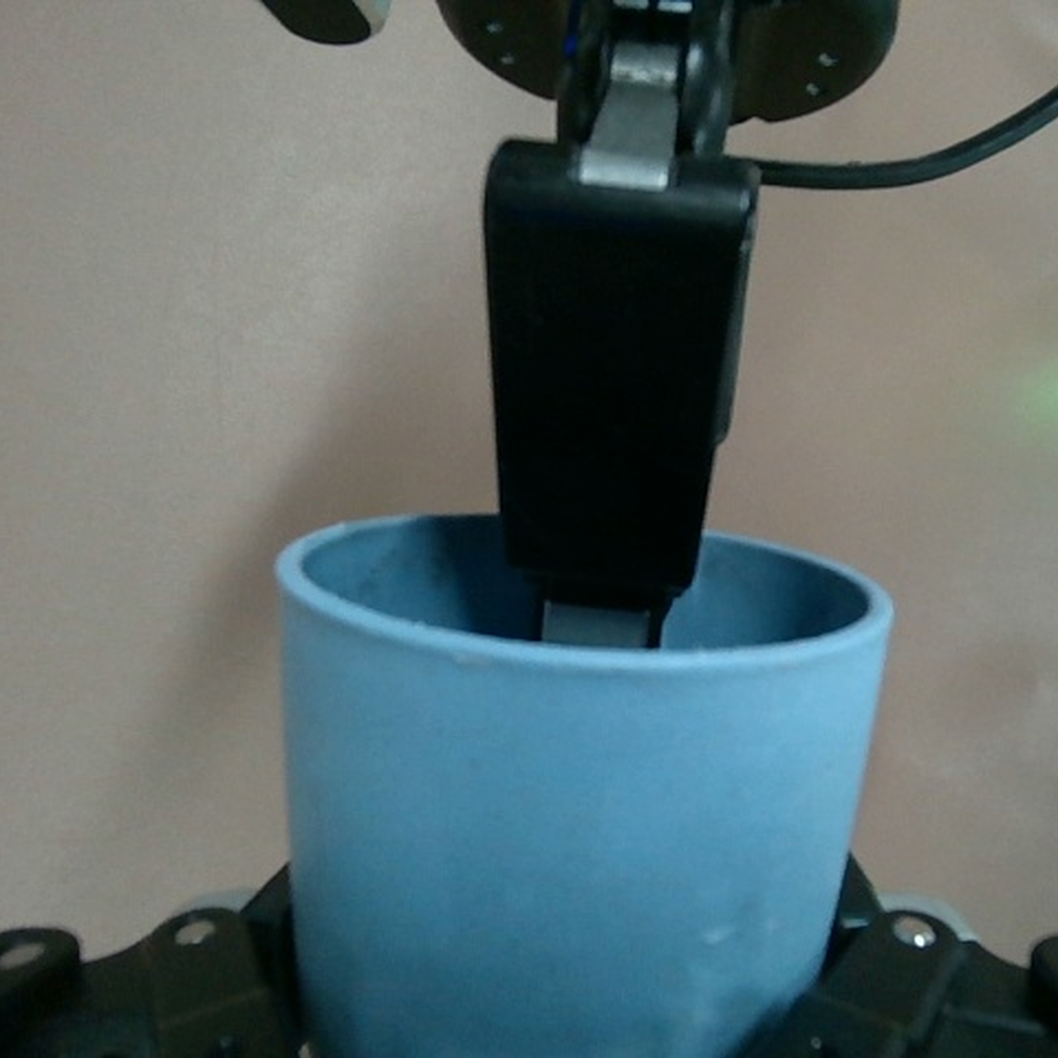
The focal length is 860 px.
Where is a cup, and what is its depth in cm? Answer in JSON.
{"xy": [567, 849], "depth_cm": 8.0}
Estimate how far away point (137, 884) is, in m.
0.38
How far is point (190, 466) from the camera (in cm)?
40.2
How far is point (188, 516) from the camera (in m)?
0.40
